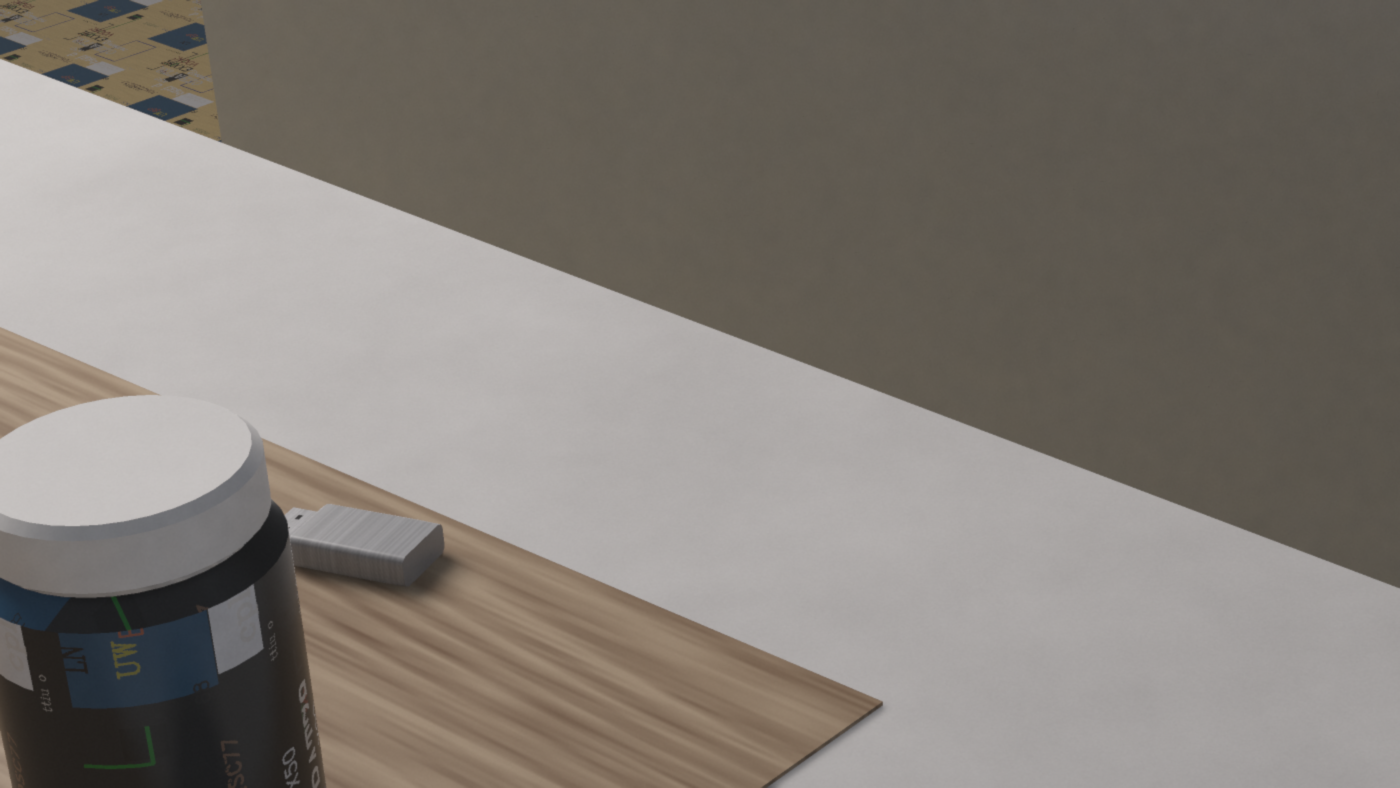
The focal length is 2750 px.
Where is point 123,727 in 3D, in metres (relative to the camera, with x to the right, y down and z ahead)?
(-0.106, 0.062, 0.508)

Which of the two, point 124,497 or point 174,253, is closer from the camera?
point 124,497

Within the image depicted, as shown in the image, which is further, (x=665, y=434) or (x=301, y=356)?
(x=301, y=356)

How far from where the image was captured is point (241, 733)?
1.701ft

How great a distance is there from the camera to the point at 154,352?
788mm

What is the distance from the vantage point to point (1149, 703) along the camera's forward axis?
59.7cm

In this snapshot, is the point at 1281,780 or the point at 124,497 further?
the point at 1281,780

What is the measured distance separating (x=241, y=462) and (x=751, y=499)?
0.667 ft

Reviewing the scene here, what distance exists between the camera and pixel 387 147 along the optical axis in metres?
1.277

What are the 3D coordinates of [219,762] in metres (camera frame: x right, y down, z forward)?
(-0.090, 0.069, 0.517)

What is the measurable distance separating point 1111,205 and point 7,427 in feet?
1.332

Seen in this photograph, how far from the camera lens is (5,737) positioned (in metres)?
0.526

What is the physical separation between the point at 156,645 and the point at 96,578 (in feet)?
0.055

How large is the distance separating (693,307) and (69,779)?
0.661 m

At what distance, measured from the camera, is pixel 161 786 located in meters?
0.515

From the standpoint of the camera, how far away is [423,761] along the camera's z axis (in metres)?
0.592

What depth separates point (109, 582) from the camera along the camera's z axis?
19.56 inches
